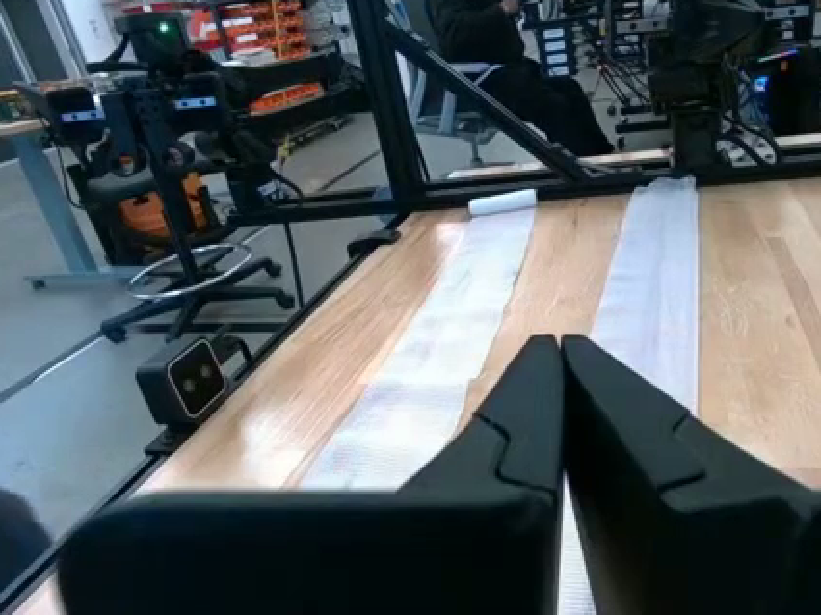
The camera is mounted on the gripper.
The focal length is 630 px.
[request] Please report the distance between the lens and the white strip seen at (397, 428). Tell me briefly.
[reply] Looks like 15.4 in.
[request] Aligning with the white strip seen at (397, 428). Lateral correction? Vertical correction? Answer in a sentence.
[reply] Translate 3.0 in left and 7.0 in down.
